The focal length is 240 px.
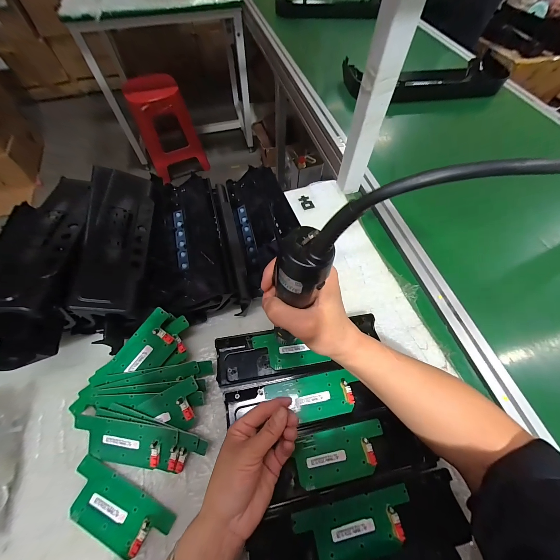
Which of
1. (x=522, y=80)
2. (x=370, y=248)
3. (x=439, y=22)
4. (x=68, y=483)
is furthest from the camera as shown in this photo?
(x=522, y=80)

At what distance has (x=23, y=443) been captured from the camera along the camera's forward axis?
31.3cm

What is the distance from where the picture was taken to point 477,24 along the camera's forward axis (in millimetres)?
1220

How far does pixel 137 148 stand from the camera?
1.66m

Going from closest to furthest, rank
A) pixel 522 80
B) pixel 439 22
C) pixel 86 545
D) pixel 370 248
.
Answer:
pixel 86 545, pixel 370 248, pixel 439 22, pixel 522 80

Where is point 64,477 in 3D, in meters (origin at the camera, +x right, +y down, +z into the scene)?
(-0.265, 0.244, 0.298)

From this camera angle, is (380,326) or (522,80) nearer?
(380,326)

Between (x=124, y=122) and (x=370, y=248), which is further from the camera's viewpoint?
(x=124, y=122)

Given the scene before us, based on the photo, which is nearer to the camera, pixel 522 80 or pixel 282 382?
pixel 282 382

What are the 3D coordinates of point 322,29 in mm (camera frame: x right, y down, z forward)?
(204, -1194, 1155)

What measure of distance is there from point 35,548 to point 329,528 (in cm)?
32.6

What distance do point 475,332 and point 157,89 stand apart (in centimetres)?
191.0

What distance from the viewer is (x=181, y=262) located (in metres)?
0.37

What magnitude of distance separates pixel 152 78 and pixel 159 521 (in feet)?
6.29

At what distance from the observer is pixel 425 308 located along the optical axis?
0.42 m

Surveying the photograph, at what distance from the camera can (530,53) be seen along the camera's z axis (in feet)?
4.89

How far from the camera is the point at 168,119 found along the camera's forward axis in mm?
1483

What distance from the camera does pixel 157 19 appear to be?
1179mm

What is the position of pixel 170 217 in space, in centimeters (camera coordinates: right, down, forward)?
(-18.4, -10.5, 40.8)

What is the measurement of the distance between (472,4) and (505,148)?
3.154 ft

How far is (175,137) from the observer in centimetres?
155.7

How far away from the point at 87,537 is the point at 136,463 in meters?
0.08

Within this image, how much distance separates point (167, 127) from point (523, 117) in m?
1.70
